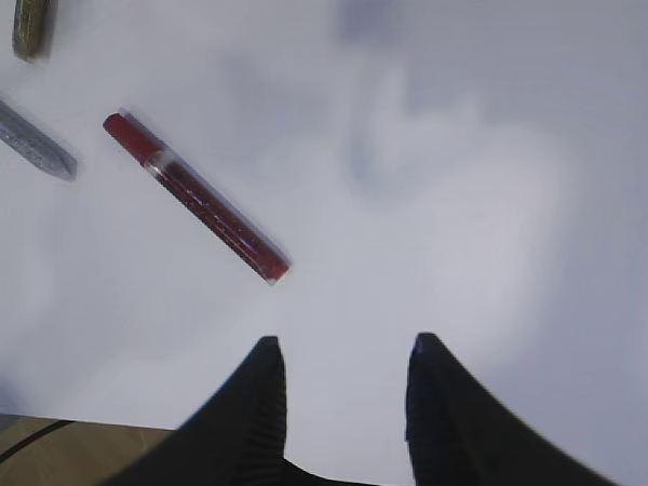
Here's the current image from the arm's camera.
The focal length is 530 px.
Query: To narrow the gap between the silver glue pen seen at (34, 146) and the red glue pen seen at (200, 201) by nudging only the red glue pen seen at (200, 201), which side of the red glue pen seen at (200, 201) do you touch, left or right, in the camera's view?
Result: right
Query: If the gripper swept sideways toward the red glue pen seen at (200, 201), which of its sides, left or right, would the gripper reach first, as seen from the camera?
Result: right
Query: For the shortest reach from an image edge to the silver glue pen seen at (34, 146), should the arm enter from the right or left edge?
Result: left
